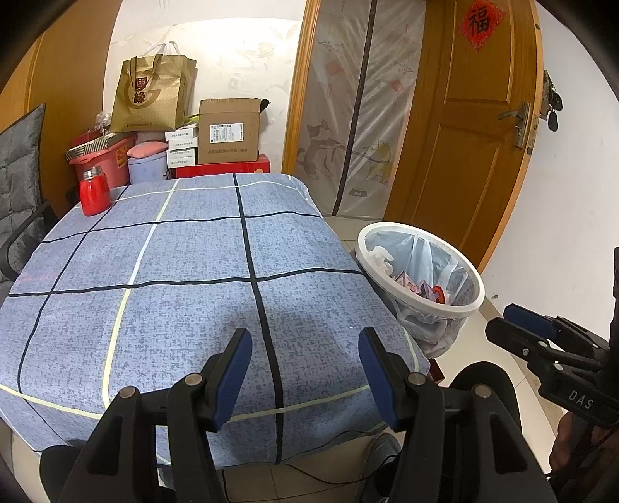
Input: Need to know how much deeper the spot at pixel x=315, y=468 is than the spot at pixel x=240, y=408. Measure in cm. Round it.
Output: The spot at pixel x=315, y=468 is 31 cm farther back.
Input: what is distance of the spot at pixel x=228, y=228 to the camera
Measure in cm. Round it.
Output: Its depth is about 36 cm.
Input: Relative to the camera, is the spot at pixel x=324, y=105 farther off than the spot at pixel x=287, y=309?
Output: Yes.
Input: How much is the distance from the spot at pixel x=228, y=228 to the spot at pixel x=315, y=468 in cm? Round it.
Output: About 63 cm apart.
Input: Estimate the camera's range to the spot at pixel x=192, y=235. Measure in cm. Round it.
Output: About 33 cm.
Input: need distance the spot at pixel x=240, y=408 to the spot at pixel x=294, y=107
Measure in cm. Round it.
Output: Estimated: 113 cm.
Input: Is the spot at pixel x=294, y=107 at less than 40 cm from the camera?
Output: No.
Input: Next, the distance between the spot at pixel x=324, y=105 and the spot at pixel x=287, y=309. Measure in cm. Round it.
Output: roughly 137 cm
